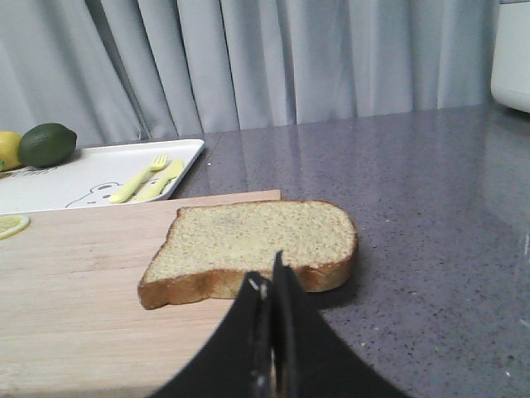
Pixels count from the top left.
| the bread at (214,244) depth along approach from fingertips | 160 mm |
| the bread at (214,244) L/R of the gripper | Left |
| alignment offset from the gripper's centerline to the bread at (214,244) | 39 mm left, 68 mm down |
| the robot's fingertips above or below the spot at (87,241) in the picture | Below |
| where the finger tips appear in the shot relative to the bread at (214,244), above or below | Below |
